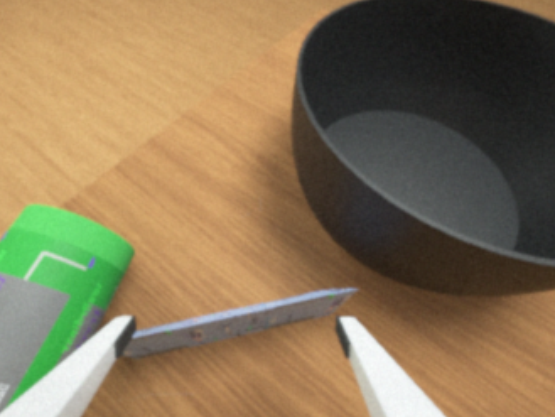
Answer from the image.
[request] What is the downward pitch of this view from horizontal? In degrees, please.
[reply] around 60°
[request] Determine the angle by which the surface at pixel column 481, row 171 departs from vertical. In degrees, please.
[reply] around 90°
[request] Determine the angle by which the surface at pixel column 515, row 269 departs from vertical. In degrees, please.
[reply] around 0°
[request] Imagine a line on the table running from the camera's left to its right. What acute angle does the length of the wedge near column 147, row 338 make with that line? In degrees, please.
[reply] around 14°
